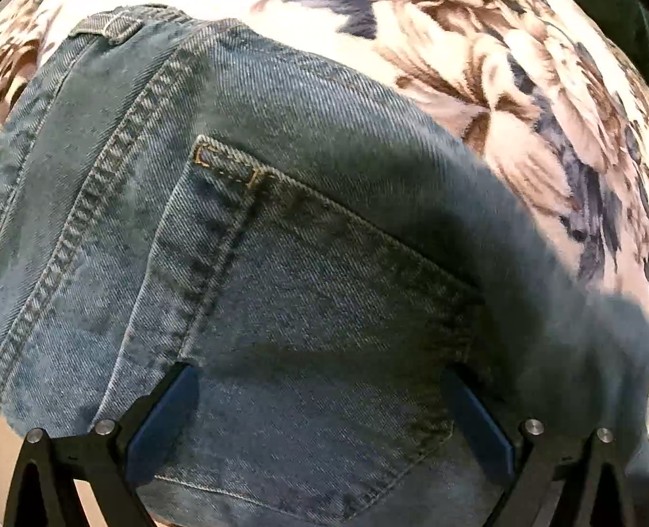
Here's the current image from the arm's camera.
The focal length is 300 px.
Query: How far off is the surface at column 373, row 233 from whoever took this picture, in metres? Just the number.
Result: 0.096
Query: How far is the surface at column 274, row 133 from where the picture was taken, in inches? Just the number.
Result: 3.4
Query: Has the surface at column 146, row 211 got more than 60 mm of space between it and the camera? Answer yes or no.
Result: Yes
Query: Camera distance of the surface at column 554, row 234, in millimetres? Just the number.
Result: 126
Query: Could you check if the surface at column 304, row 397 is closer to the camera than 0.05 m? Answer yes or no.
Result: No
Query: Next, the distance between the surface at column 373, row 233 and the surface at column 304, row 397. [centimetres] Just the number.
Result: 6.6
